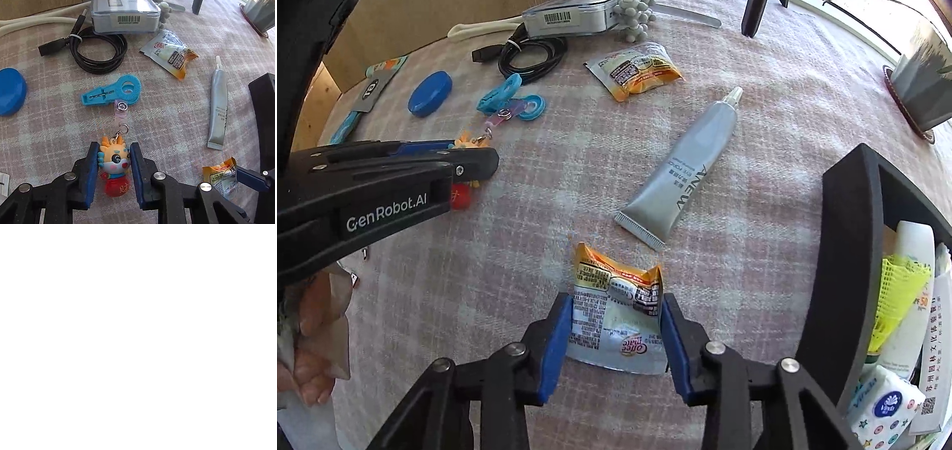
### Which is farther from the spot the photo was taken from, the point at (75, 120) or the dragon keychain seen at (116, 168)?
The point at (75, 120)

### Which one is less deep in the scene, the point at (147, 168) or the point at (136, 141)?
The point at (147, 168)

### ok so the point at (103, 179) and the point at (168, 27), which one is further away from the camera in this shot
The point at (168, 27)

### Let me know the depth of the point at (123, 169).
Approx. 10.7 cm

### So how far away from us is the point at (118, 217) in this picture?
Approx. 11.7 cm

